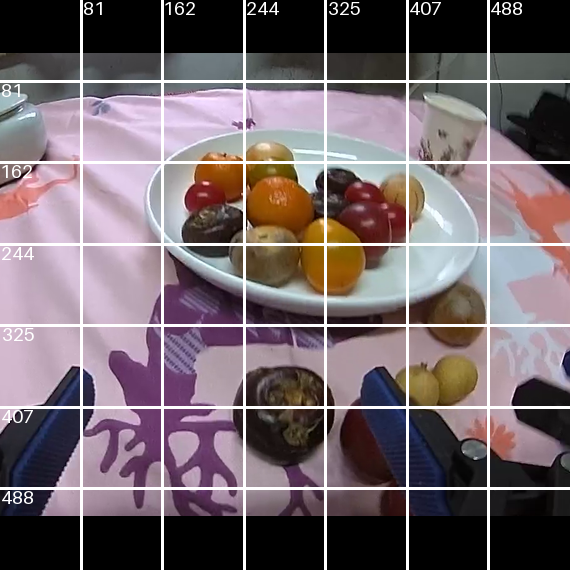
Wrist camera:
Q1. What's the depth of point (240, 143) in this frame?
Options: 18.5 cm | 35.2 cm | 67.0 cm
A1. 35.2 cm

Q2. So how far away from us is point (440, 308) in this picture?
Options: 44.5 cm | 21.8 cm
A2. 21.8 cm

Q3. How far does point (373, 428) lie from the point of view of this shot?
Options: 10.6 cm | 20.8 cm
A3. 10.6 cm

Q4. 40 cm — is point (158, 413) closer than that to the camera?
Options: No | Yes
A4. Yes

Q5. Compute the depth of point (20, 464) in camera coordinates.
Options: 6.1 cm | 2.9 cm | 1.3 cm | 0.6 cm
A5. 6.1 cm

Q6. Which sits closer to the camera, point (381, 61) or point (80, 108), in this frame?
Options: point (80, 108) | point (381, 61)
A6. point (80, 108)

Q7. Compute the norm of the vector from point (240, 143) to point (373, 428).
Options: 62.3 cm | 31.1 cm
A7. 31.1 cm

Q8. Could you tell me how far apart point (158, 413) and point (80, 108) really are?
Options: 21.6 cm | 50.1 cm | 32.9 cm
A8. 50.1 cm

